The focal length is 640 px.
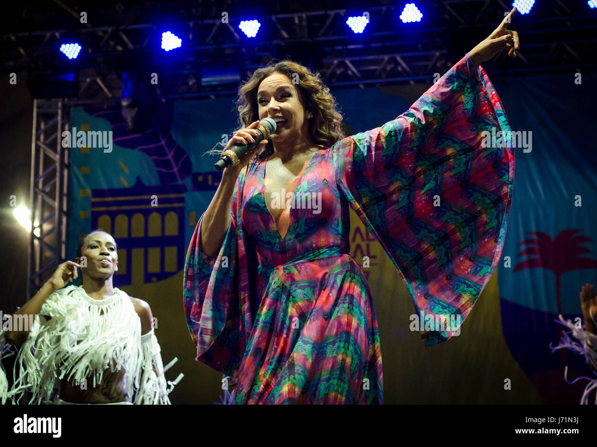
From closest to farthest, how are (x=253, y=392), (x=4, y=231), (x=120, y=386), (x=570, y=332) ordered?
(x=253, y=392) → (x=120, y=386) → (x=570, y=332) → (x=4, y=231)

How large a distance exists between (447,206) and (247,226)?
812 millimetres

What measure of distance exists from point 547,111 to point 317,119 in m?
4.55

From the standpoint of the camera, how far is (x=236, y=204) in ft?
8.00

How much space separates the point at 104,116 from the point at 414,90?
3.34 m

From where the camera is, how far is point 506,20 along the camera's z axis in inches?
91.0

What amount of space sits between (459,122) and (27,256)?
19.7ft

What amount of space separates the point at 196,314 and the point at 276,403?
581mm

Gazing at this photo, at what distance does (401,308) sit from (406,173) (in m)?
3.99

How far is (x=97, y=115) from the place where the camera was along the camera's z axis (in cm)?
694

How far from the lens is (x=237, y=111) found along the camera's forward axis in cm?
665

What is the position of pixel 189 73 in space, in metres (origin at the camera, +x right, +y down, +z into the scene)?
(-1.14, -1.57, 6.64)

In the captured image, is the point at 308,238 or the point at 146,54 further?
the point at 146,54

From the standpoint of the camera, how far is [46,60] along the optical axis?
21.5 ft

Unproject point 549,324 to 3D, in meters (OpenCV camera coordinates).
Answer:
(2.39, 0.96, 6.06)

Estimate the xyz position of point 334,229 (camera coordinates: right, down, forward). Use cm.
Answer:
(13, 2, 228)

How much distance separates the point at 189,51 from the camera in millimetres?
6348

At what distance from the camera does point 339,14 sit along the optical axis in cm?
612

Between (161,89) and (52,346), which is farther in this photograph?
(161,89)

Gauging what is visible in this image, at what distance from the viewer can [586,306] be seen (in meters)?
5.82

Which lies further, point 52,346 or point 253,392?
point 52,346

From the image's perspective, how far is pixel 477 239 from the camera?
253cm

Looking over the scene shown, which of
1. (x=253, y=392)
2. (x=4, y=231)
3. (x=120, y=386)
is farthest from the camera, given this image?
(x=4, y=231)
